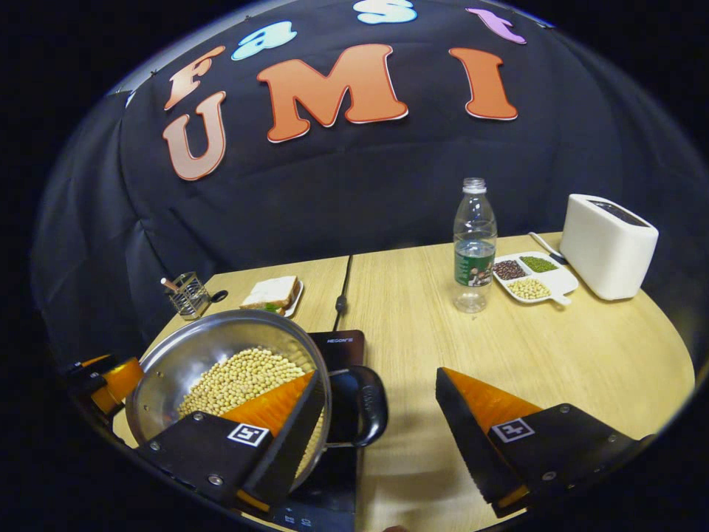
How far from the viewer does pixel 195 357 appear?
0.236 meters

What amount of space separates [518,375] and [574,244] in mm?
339

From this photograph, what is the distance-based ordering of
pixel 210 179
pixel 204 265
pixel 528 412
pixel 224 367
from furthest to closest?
pixel 204 265
pixel 210 179
pixel 224 367
pixel 528 412

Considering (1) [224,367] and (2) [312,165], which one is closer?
(1) [224,367]

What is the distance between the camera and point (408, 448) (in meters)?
0.167

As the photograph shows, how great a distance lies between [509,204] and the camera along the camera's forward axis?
0.551 m

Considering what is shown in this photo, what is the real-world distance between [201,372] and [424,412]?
28.0 cm

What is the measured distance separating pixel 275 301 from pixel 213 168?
1.702 ft

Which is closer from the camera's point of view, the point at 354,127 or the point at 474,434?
the point at 474,434

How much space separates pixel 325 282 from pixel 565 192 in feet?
2.569

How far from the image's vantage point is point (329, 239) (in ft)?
2.194

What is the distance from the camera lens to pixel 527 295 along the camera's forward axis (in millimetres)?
306

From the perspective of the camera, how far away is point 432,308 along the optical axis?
36.9cm

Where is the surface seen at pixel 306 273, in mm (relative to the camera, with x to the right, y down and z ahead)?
(-121, 19, 580)

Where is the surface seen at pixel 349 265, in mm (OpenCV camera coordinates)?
(-12, -1, 569)

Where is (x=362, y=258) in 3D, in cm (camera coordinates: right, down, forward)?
(1.9, -2.0, 58.7)

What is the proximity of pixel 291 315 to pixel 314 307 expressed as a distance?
0.156 feet

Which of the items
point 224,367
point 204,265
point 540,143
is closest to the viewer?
point 224,367

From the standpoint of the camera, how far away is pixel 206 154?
1.769ft

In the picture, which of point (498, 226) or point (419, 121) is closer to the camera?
point (419, 121)

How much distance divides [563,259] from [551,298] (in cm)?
18.3

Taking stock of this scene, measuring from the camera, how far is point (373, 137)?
502 mm

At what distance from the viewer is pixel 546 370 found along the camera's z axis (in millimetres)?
193
